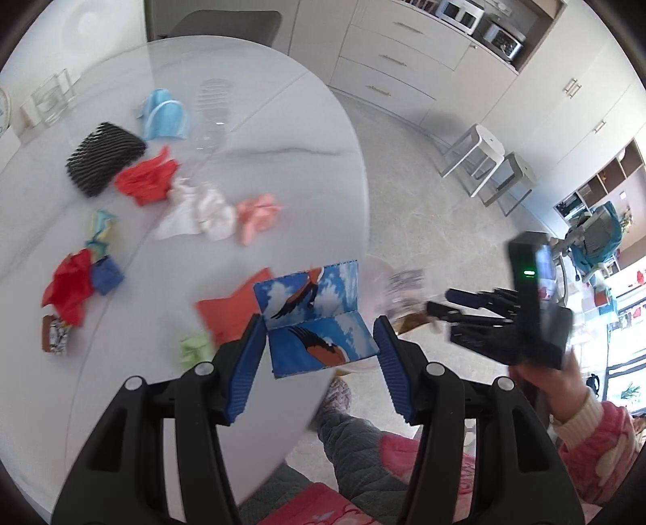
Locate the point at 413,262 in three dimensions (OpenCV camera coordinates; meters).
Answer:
(0.489, -0.005, 1.209)

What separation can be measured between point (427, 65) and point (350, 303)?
6.289ft

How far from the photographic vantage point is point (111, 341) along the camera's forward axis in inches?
7.25

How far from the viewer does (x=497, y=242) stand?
1456mm

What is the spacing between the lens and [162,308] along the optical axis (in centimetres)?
21.2

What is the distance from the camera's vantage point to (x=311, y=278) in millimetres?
111

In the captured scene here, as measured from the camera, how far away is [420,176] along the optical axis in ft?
4.849

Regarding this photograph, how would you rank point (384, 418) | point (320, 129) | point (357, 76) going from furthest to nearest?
point (357, 76)
point (384, 418)
point (320, 129)

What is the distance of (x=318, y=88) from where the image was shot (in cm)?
40.6

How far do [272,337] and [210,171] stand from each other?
0.837ft

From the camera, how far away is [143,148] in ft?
0.856

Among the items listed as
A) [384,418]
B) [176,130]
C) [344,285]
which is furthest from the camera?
[384,418]

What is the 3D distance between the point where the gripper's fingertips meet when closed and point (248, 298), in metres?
0.105

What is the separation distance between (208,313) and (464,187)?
1923 mm

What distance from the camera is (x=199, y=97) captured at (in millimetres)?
258

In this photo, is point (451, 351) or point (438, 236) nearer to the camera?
point (451, 351)

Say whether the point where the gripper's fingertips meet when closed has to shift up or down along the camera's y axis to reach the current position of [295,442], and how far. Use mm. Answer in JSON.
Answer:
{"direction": "down", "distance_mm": 137}

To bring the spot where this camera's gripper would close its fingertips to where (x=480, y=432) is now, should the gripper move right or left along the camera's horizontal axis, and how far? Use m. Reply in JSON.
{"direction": "right", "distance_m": 0.054}

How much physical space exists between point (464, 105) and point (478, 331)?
1.936 meters

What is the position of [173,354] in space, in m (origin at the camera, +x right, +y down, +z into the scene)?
(-0.139, 0.088, 0.200)

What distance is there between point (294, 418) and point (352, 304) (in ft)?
0.514

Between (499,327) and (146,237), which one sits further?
(146,237)

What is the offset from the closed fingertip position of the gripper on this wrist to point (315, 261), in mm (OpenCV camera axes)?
(-3, -36, 136)

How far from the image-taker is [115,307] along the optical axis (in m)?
0.198

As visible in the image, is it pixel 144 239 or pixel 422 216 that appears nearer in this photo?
pixel 144 239

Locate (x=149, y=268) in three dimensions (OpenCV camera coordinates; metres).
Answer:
(-0.181, 0.005, 0.223)

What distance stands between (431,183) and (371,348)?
1663 millimetres
